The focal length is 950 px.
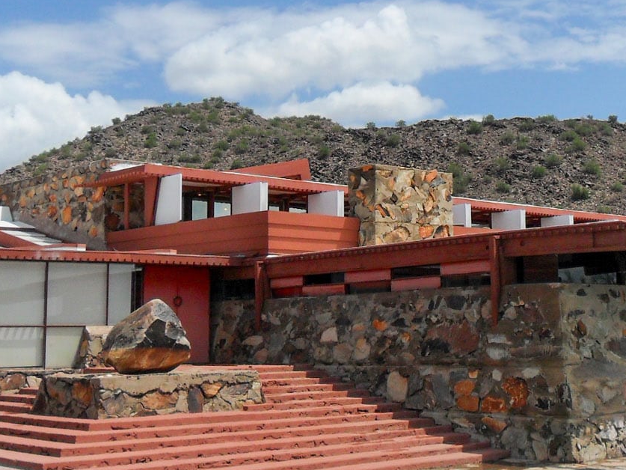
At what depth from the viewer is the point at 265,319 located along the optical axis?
2003 centimetres

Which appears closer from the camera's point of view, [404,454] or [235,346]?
[404,454]

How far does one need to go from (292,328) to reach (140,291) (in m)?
3.34

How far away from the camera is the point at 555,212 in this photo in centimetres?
2971

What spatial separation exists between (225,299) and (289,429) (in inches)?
269

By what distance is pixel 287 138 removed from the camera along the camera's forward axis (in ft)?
209

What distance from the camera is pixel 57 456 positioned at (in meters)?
12.6

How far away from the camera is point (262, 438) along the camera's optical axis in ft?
47.4

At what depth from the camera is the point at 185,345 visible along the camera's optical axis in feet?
49.0

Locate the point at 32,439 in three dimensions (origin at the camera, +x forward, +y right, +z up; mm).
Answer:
(13608, -3961, -2893)

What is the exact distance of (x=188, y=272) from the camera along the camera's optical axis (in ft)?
68.4

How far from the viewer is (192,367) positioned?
17.3 meters

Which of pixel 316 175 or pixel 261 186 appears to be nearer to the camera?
pixel 261 186

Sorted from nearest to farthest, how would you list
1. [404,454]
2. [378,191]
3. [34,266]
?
[404,454]
[34,266]
[378,191]

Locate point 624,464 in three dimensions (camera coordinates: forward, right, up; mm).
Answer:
(13966, 4637, -3409)

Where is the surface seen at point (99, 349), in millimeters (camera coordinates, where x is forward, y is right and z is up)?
(18242, -4045, -2182)

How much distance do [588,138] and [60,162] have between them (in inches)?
1347

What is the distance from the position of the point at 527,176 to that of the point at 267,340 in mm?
39543

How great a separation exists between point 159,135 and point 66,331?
1841 inches

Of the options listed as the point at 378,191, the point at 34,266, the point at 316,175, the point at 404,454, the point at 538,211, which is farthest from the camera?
the point at 316,175

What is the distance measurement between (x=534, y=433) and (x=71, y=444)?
276 inches

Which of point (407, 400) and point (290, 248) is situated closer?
point (407, 400)

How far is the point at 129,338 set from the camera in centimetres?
1453
